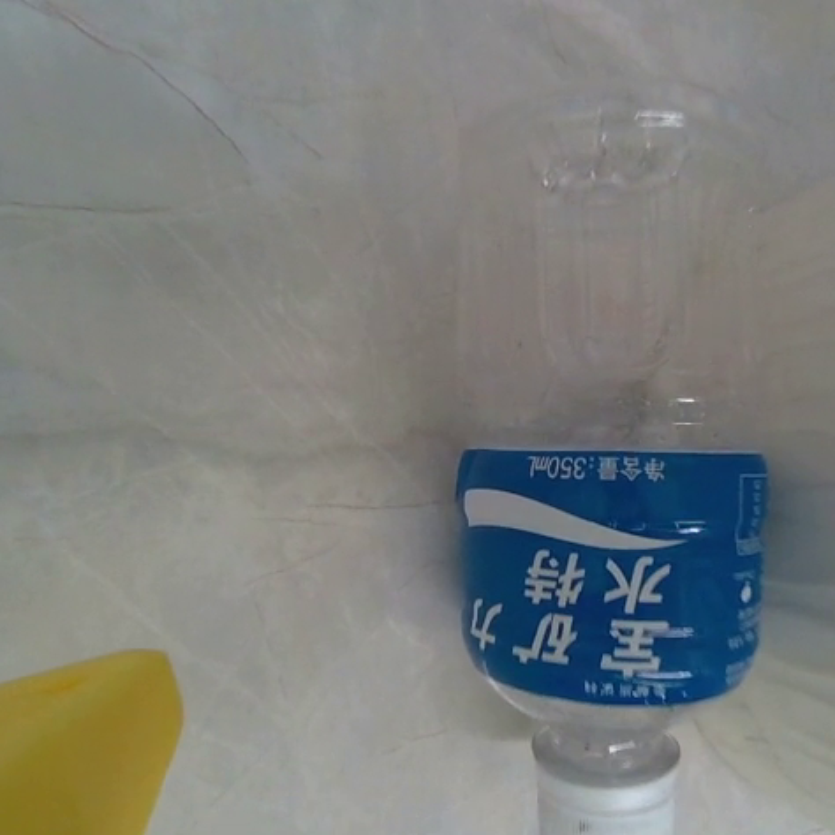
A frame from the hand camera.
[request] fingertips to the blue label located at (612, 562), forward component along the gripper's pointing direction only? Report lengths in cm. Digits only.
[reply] 3.8
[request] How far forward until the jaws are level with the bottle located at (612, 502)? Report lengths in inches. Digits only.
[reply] 1.7
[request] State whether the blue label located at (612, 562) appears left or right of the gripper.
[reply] right
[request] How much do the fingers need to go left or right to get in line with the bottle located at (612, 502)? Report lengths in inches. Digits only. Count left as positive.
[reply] -0.7
